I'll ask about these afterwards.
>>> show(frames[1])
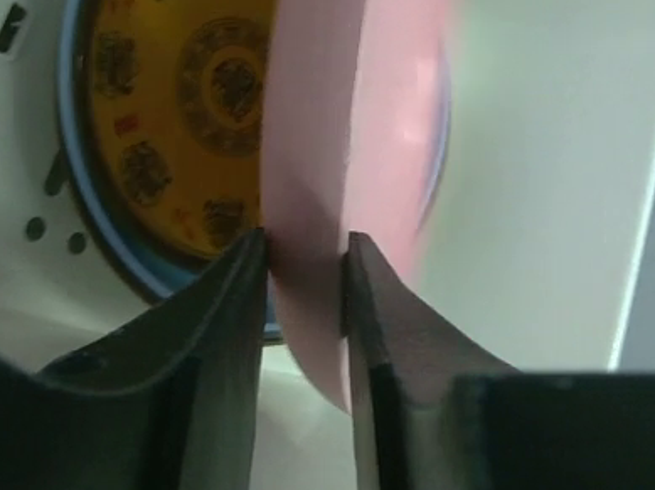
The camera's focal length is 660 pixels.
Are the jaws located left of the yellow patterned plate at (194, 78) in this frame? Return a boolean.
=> False
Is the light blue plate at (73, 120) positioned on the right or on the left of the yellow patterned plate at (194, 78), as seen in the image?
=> Left
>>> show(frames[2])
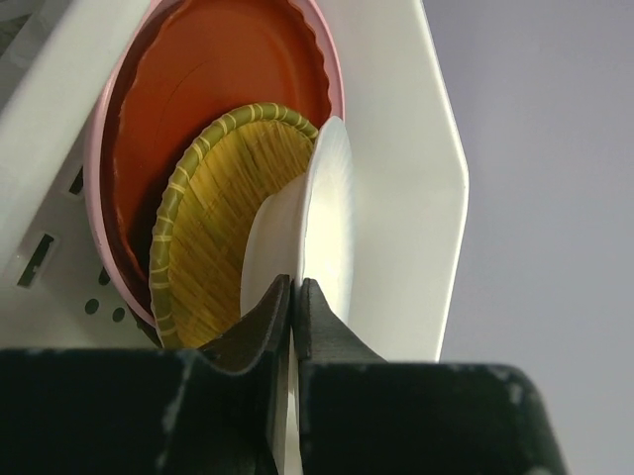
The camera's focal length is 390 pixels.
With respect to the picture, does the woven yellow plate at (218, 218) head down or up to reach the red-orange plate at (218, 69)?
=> Up
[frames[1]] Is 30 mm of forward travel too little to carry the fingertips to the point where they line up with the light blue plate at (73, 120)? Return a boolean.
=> True
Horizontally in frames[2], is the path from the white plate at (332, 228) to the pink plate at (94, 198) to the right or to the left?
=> Left
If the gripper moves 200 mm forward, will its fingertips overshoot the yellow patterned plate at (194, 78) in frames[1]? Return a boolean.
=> True
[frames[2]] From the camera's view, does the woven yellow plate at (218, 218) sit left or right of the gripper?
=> Left
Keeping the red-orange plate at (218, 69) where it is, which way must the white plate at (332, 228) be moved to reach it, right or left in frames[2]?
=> Left
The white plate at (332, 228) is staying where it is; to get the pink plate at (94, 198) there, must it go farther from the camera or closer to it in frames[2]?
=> Farther
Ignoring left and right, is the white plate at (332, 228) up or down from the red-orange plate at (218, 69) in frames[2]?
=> Down
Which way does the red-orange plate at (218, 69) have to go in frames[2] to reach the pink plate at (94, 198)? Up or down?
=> Down
